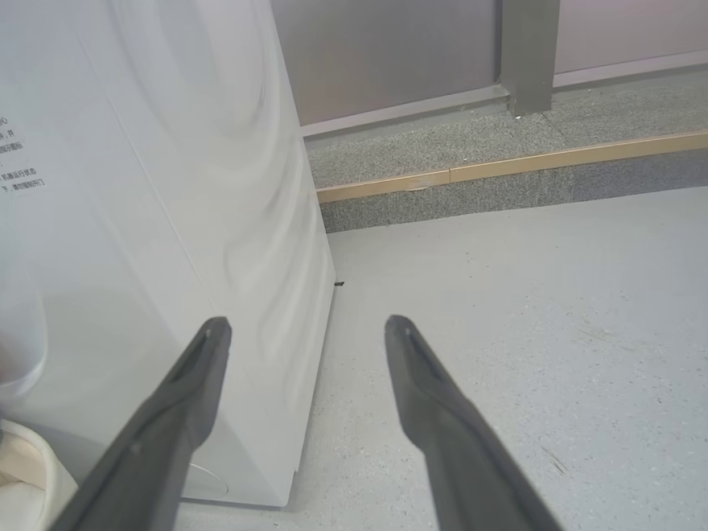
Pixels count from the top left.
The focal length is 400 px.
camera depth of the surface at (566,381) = 55.1 centimeters
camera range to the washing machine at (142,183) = 23.6 centimeters
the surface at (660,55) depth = 96.0 centimeters
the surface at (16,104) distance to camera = 16.7 centimeters
